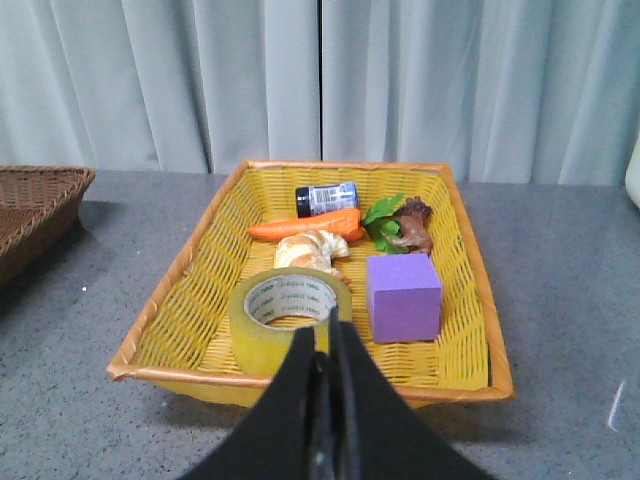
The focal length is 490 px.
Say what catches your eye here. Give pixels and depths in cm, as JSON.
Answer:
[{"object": "orange carrot", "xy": [304, 226], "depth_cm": 59.2}, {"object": "small labelled bottle", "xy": [327, 197], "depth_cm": 62.7}, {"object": "yellow basket", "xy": [171, 321], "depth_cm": 43.4}, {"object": "purple block", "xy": [403, 296], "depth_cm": 43.3}, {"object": "tape", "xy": [280, 318], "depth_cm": 49.3}]

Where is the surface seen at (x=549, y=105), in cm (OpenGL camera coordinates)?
(34.8, 18.4, -74.2)

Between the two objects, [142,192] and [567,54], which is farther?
[142,192]

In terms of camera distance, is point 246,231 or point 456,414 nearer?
point 456,414

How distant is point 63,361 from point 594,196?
0.73m

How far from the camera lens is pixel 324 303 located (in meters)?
0.47

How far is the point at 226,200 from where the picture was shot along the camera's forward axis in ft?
1.98

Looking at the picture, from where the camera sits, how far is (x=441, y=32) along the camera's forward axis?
0.70 meters

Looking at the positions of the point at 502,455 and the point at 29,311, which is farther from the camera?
the point at 29,311

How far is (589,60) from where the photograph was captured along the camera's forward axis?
697 mm

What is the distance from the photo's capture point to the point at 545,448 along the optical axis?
37.2 centimetres

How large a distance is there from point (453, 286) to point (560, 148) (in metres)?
0.42

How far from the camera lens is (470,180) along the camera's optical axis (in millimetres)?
807

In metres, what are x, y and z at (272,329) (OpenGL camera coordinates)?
(-0.036, -0.083, -0.402)

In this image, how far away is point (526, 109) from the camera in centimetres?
73.6

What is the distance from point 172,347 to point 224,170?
47.4 cm

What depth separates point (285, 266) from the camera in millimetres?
523

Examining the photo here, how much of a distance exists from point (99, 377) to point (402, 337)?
0.27 metres
